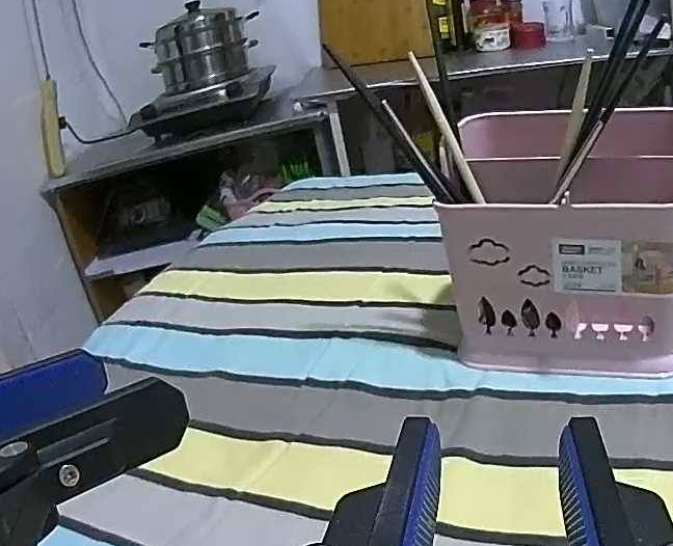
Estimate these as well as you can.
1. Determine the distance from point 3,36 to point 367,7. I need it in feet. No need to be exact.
It's about 3 ft.
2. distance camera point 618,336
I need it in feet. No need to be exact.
It's 1 ft away.
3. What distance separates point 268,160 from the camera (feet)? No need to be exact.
Point 268,160 sits about 5 ft away.
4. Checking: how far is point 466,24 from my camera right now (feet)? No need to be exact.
5 ft.
